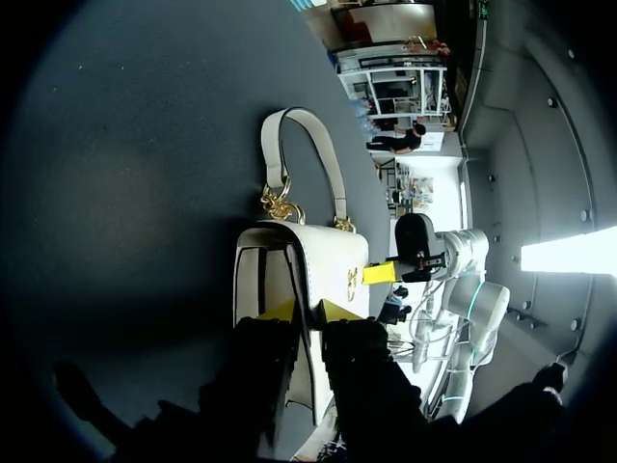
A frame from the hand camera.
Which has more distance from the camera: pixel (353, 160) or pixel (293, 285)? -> pixel (353, 160)
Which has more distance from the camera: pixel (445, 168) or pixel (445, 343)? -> pixel (445, 168)
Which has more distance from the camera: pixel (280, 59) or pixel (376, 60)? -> pixel (376, 60)
